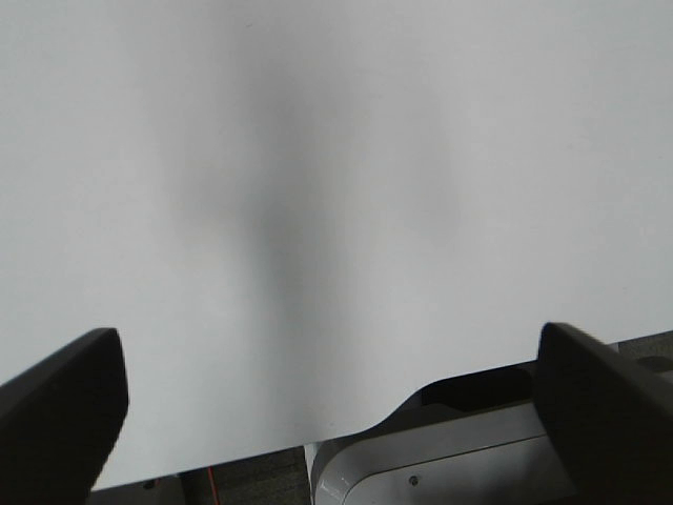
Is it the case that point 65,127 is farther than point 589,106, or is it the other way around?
point 589,106

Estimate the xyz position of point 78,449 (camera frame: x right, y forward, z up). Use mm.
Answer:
(-49, 99, -42)

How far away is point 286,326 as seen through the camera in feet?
1.026

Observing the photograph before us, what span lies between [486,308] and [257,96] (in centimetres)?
19.1

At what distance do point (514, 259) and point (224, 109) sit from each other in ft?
0.649

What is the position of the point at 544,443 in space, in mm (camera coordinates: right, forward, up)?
(140, 350, -143)

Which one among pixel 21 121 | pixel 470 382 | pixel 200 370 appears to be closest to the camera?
pixel 21 121

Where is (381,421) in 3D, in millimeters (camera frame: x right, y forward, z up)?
(30, 331, -122)

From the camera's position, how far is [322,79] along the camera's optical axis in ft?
0.966

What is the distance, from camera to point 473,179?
316 millimetres

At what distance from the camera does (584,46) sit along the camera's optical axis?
1.027 ft

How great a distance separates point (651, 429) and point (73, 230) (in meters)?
0.284

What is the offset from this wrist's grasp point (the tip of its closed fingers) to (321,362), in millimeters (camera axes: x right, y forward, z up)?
(-8, 198, -50)

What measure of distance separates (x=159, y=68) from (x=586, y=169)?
259 millimetres

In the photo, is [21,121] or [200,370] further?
[200,370]

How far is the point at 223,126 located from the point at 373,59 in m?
0.094

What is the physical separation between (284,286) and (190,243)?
6.0 cm

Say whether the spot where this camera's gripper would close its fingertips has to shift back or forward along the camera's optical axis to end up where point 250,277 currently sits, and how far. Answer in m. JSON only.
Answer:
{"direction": "forward", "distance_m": 0.185}

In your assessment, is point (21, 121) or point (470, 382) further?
point (470, 382)

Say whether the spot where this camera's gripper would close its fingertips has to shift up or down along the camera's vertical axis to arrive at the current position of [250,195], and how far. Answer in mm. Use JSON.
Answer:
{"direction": "up", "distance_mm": 52}

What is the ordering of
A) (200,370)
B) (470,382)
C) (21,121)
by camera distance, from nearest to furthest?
(21,121) → (200,370) → (470,382)

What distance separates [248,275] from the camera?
1.002 ft

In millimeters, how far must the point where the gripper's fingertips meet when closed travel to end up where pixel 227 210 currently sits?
193

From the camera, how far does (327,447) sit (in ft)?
1.099

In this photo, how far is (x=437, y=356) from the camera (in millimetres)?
331

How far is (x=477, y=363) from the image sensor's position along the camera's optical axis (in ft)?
1.102

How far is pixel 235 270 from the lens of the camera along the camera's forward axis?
0.996ft
